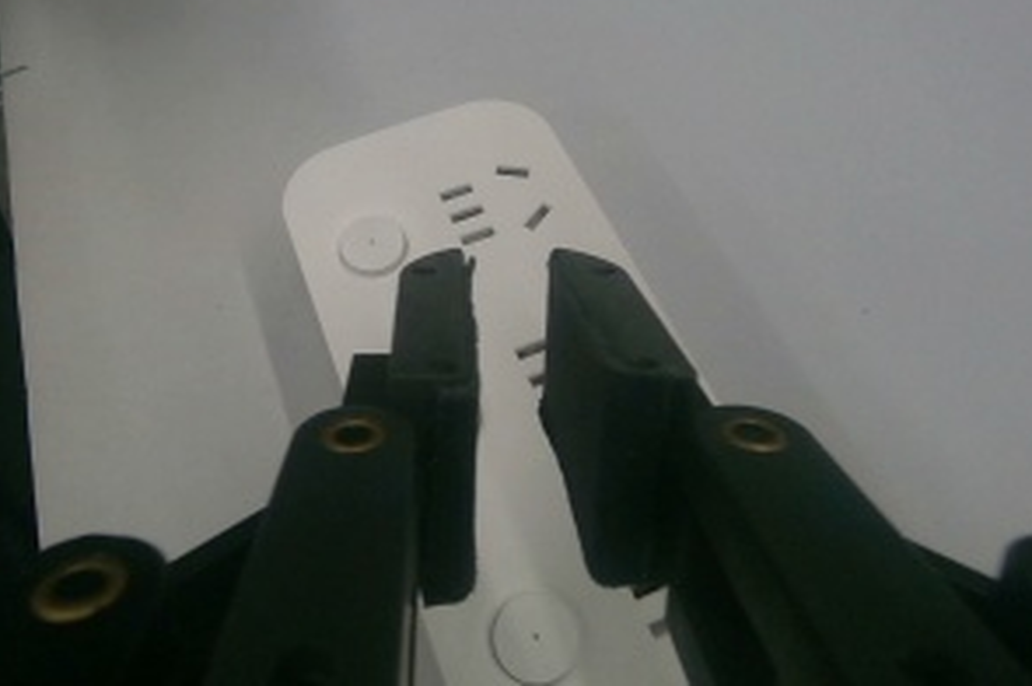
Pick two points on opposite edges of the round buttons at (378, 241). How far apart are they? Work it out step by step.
Actual size ≈ 1.4 cm
Edges: (353, 267), (397, 223)
Size in pixels = √((397 - 353)² + (267 - 223)²) = 62 px
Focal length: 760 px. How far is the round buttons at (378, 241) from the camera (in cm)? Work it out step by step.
Distance = focal length · actual size / size in pixels = 760 · 1.4 / 62 = 17.2 cm
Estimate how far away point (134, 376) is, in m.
0.19
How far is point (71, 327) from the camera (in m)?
0.20
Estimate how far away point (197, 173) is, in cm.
22.5
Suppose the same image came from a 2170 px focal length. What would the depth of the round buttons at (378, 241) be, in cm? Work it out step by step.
Distance = focal length · actual size / size in pixels = 2170 · 1.4 / 62 = 49.0 cm
